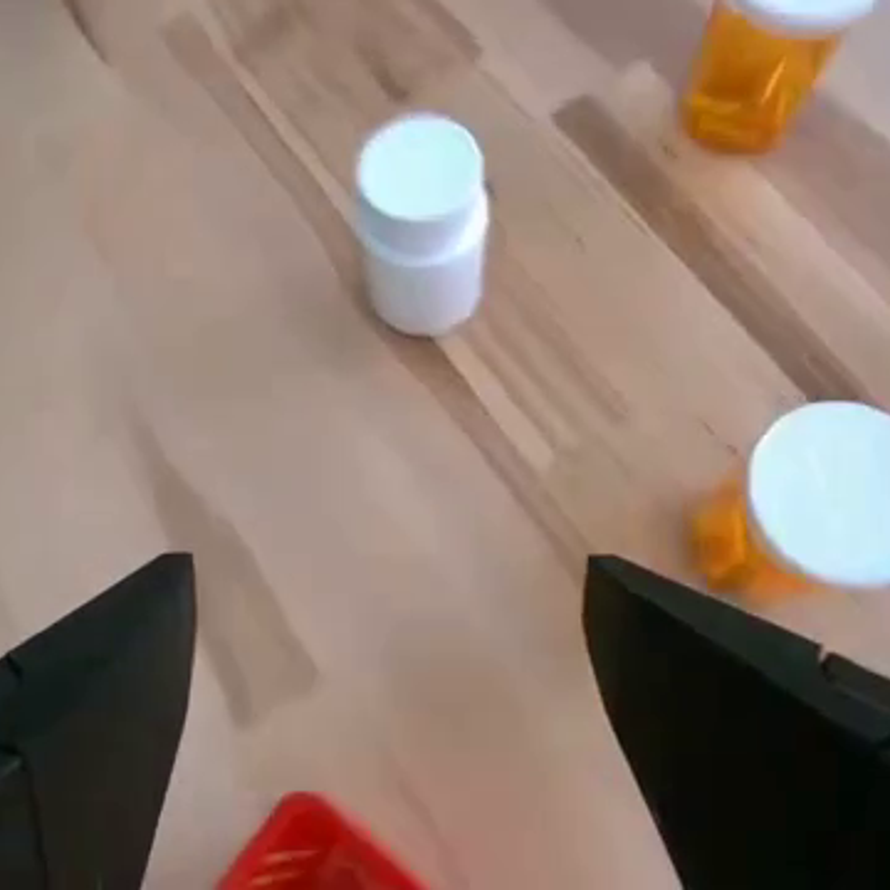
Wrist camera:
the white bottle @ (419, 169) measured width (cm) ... 4
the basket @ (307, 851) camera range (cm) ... 20
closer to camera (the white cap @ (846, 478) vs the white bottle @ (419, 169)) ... white cap
